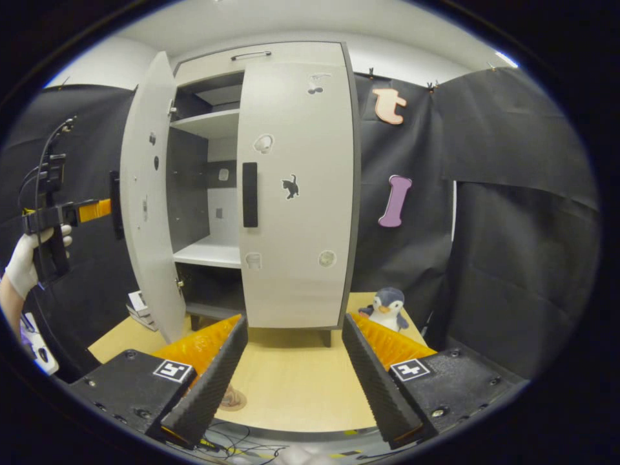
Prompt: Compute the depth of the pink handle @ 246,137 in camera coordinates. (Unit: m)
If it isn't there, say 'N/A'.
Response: N/A

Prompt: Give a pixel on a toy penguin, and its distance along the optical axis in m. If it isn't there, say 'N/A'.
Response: 387,309, 0.558 m

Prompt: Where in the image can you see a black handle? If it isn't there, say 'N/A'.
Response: 250,194

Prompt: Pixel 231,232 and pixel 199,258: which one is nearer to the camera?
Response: Pixel 199,258 is closer to the camera.

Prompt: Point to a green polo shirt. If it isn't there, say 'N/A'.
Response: N/A

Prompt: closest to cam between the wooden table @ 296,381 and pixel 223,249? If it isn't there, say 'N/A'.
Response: The wooden table @ 296,381 is nearer the lens.

